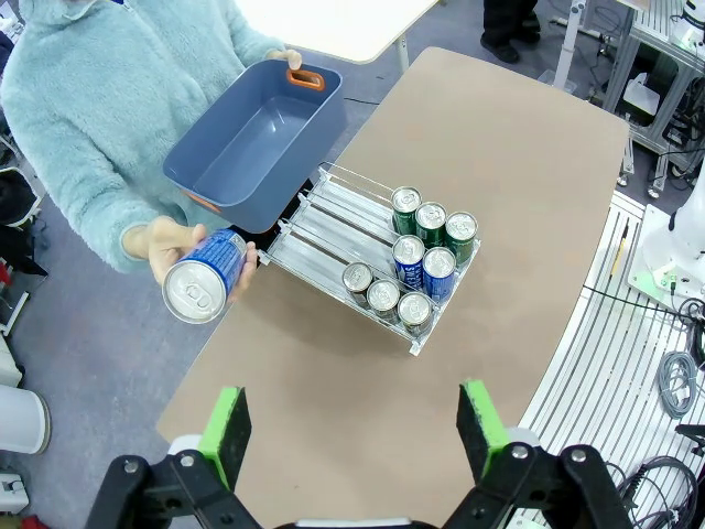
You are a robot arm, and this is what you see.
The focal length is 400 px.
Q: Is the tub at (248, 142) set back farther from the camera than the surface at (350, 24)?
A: no
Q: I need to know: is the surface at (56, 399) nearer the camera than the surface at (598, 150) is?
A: no
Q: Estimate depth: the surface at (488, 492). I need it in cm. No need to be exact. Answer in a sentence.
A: Its depth is about 8 centimetres.
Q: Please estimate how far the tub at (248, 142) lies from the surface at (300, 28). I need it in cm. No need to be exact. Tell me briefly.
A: About 73 centimetres.
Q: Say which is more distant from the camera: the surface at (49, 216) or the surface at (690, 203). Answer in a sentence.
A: The surface at (49, 216) is deeper.
